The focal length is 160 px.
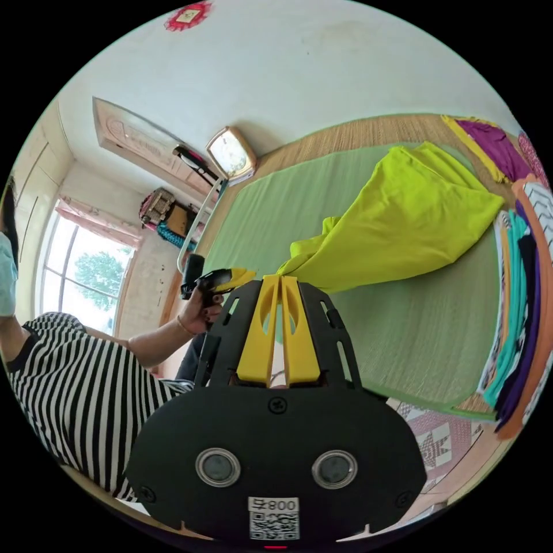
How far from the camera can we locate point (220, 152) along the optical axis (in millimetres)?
963

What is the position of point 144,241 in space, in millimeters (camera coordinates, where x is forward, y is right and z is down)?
(2470, -2645, -783)

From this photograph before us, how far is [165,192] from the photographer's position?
73.84 inches

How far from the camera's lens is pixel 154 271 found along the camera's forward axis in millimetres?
2788

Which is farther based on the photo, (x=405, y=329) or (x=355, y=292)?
(x=355, y=292)

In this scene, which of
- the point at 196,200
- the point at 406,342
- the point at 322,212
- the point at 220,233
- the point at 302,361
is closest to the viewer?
the point at 302,361

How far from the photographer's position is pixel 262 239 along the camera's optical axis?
2.154 feet

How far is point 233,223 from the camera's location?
89.6 centimetres

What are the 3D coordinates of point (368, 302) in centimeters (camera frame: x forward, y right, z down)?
(32.8, 20.3, 4.8)

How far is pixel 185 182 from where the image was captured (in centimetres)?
177.0

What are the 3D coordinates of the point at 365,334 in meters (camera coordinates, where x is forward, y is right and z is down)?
(0.308, 0.190, 0.117)

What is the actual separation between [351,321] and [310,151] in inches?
31.80

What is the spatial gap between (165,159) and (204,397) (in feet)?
7.825

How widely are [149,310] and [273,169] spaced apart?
3677 millimetres

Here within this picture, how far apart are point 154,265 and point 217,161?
2.778 m

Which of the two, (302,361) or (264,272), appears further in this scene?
(264,272)

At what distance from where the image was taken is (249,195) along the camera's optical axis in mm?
883

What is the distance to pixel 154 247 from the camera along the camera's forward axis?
2674 millimetres

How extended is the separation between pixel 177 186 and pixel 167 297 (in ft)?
7.900

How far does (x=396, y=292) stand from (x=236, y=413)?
371 millimetres

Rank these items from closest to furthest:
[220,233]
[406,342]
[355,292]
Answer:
[406,342]
[355,292]
[220,233]

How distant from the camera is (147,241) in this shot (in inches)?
99.14

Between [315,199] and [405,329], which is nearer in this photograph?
[405,329]
